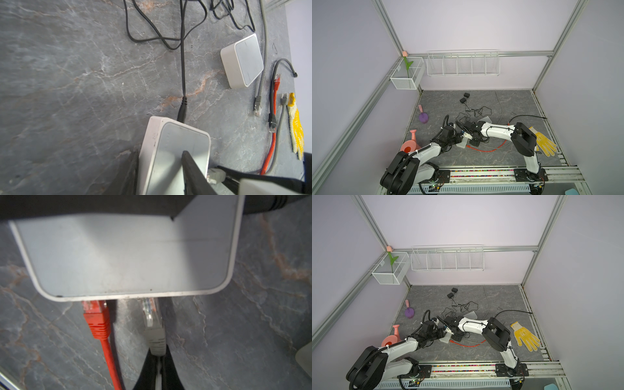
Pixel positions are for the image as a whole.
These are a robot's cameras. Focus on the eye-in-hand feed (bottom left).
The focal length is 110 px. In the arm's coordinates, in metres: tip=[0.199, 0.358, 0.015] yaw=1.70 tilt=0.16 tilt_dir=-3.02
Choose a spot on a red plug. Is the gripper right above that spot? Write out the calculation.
Red plug: pixel (96, 320)
Spot straight below the gripper: (156, 346)
Error right in the image ≈ -0.043 m
Error up in the image ≈ 0.034 m
Image right, in the arm's axes = (cos(yaw), sin(yaw)) = (cos(1.70), sin(1.70)) = (-0.129, 0.992)
Image up, in the arm's axes = (-sin(yaw), cos(yaw)) = (-0.992, -0.129)
Move = error right × image right + error up × image up = -0.043 × (-0.129, 0.992) + 0.034 × (-0.992, -0.129) = (-0.028, -0.047) m
Target = tip + move = (0.199, 0.358) + (-0.028, -0.047) = (0.171, 0.311) m
Length of the move = √((-0.028)² + (-0.047)²) = 0.055 m
Lined up (within 0.02 m)? 0.055 ≥ 0.02, so no
